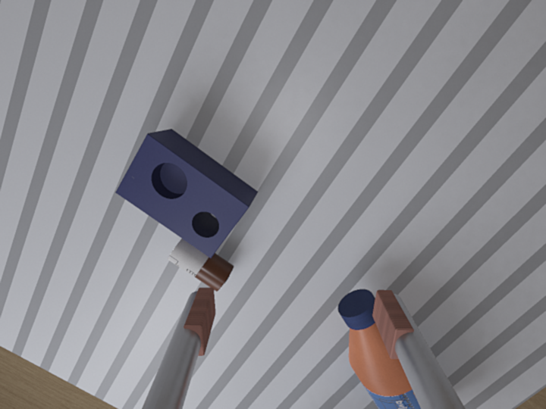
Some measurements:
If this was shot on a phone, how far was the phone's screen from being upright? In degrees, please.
approximately 70 degrees

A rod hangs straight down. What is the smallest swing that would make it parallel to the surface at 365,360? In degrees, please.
approximately 48 degrees

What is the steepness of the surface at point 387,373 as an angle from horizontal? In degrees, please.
approximately 28 degrees

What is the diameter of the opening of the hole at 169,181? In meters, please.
approximately 0.03 m

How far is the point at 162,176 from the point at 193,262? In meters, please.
approximately 0.07 m

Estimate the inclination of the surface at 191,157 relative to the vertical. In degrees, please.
approximately 0 degrees

